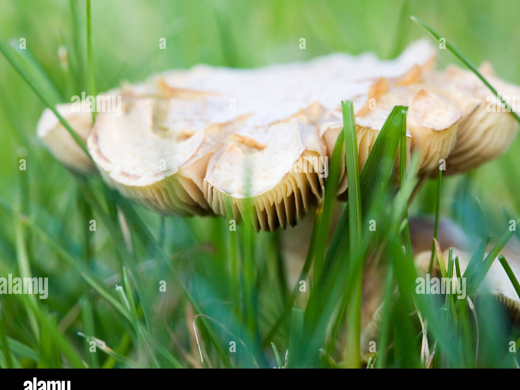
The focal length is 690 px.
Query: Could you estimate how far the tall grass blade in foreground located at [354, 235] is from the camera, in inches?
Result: About 4 inches.
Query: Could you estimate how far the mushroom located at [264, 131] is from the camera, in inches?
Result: About 4 inches.
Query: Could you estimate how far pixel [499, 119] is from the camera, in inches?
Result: About 4 inches.
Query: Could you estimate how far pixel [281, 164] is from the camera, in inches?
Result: About 4 inches.
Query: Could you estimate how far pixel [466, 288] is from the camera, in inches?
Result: About 4 inches.
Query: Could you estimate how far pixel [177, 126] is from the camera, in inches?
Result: About 4 inches.
